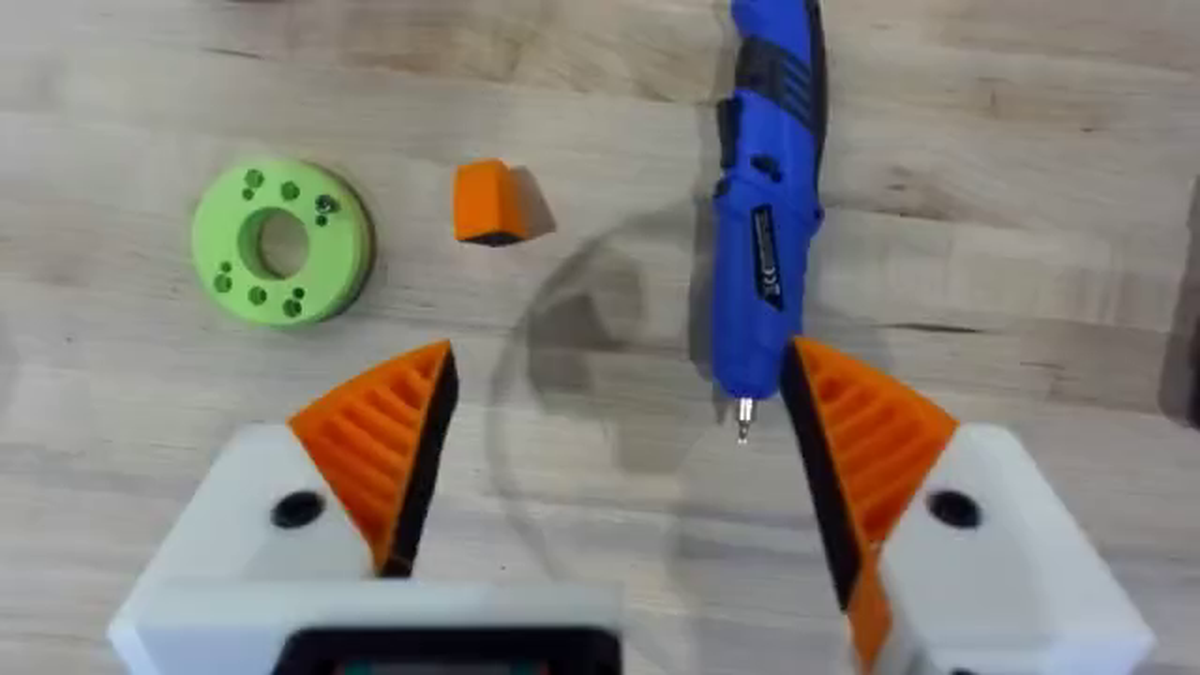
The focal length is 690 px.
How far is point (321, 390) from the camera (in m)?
0.38
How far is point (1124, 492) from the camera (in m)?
0.38
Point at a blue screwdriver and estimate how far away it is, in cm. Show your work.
Pixel: (773, 115)
Opposite edges: (716, 219), (819, 223)
Size in the image = sqrt((819 - 716)**2 + (223 - 219)**2) = 103 px
Actual size ~ 5.1 cm
Distance = focal length * actual size / size in the image = 690 * 5.1 / 103 = 34.2 cm
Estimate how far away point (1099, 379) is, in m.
0.38
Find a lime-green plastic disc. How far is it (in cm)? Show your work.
Pixel: (269, 186)
Opposite edges: (192, 242), (370, 242)
Size in the image = 370 - 192 = 178 px
Actual size ~ 9.1 cm
Distance = focal length * actual size / size in the image = 690 * 9.1 / 178 = 35.3 cm
